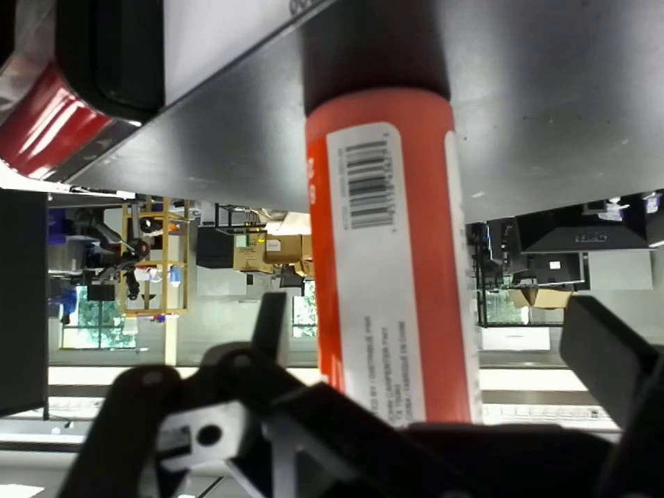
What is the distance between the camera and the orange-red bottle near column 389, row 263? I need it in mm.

140

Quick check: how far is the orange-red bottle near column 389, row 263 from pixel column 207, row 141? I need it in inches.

3.5

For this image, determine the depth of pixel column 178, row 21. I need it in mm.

161

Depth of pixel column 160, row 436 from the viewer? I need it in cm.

9.1

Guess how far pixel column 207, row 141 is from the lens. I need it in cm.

18.8

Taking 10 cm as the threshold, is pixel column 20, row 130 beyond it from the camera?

yes

